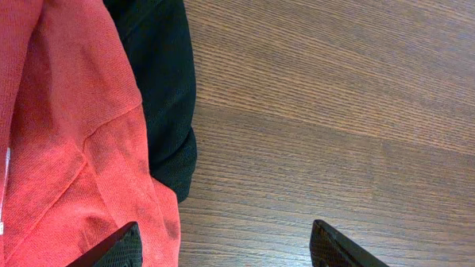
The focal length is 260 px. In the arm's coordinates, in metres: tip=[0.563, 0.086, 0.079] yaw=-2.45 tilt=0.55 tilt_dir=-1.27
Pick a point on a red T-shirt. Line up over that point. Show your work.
Red T-shirt: pixel (53, 143)
Going straight down, the gripper lands at: (197, 197)
Gap right in the image ≈ -0.079 m
Gap up in the image ≈ 0.035 m
Image right, in the arm's axes = (cos(yaw), sin(yaw)) = (cos(-2.45), sin(-2.45)) = (-0.770, -0.638)
Image up, in the arm's axes = (-sin(yaw), cos(yaw)) = (0.638, -0.770)
Move = gap right · image right + gap up · image up = -0.079 · (-0.770, -0.638) + 0.035 · (0.638, -0.770) = (0.083, 0.023) m
New position = tip + move = (0.563, 0.086) + (0.083, 0.023) = (0.646, 0.109) m
Length of the move = √(0.083² + 0.023²) = 0.086 m
Lined up before moving (within 0.02 m)? 0.086 ≥ 0.02, so no
